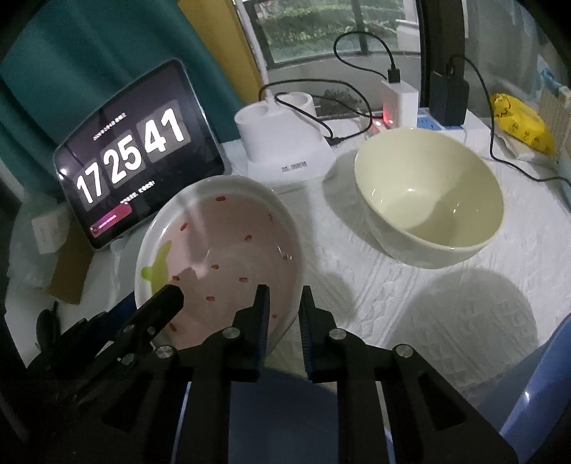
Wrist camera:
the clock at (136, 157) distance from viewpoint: 21.9 cm
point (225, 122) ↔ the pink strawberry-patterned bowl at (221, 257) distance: 20.4 cm
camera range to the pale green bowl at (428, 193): 17.9 cm
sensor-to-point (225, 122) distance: 27.2 cm
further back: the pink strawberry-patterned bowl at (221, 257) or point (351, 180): point (351, 180)
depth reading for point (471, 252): 9.0 cm
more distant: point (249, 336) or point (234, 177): point (234, 177)
